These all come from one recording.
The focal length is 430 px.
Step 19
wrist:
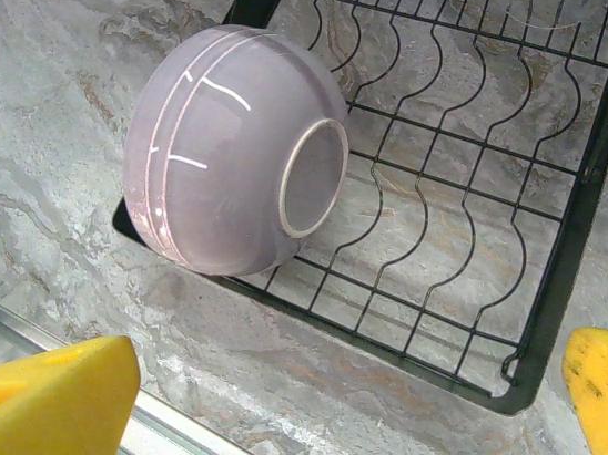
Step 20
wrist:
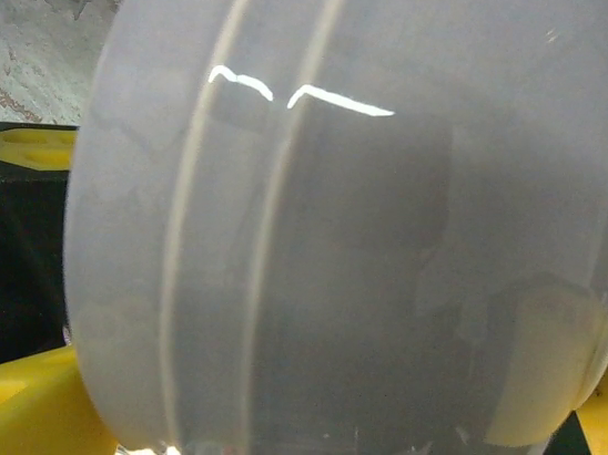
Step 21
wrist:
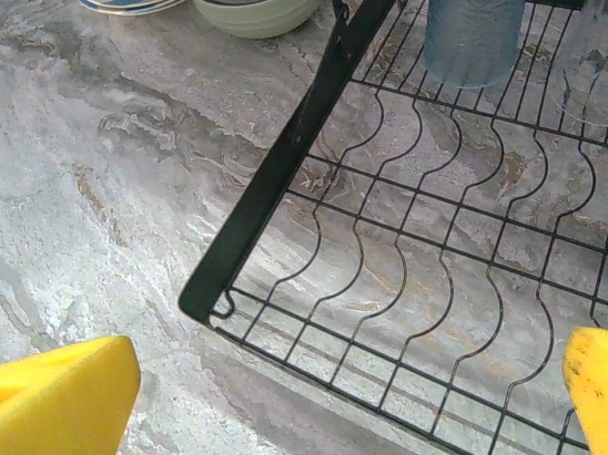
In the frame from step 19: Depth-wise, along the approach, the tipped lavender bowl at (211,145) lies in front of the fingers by 12.3 centimeters.
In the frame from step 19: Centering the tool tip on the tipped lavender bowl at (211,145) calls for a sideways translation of 6.3 centimeters to the left.
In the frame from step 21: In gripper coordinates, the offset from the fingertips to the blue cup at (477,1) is 9.7 centimeters to the right, 6.2 centimeters up and 27.7 centimeters forward.
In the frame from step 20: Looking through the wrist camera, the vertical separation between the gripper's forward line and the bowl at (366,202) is 4.8 centimeters up.
